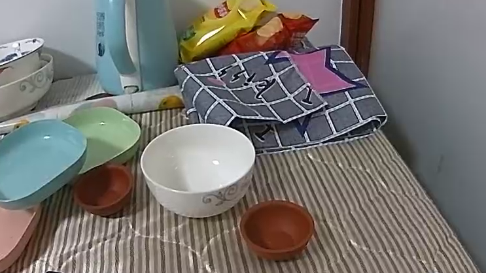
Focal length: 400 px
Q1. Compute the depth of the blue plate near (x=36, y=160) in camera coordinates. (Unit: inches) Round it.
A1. approx. 18 in

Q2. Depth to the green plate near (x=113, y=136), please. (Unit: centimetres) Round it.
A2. approx. 55 cm

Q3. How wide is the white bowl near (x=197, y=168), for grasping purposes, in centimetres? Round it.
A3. approx. 12 cm

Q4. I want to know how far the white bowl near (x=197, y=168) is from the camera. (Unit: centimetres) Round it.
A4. approx. 46 cm

